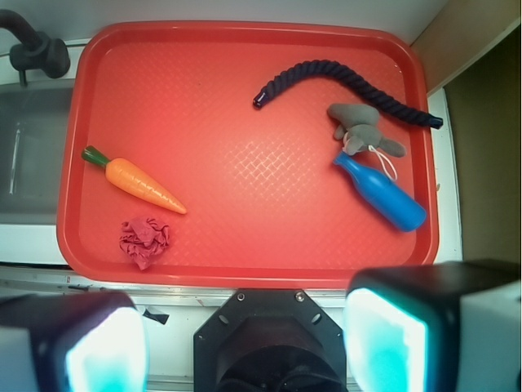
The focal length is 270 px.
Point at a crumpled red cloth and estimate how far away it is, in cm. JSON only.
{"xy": [144, 239], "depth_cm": 26.9}
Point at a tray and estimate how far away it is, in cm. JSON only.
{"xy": [82, 238], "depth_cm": 29.1}
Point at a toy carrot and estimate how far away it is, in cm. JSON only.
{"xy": [134, 180], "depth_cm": 28.2}
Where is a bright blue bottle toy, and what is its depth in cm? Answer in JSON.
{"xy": [383, 193], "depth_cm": 27.4}
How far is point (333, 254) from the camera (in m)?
0.297
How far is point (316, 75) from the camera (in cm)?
32.0
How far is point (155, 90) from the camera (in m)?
0.312
